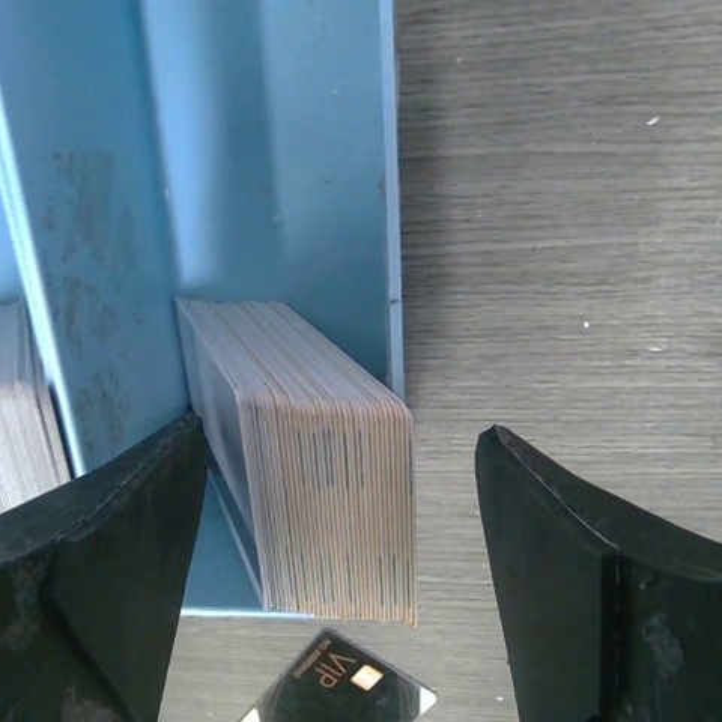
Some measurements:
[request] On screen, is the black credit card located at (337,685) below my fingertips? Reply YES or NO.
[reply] YES
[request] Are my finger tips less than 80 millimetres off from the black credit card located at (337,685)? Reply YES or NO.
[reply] NO
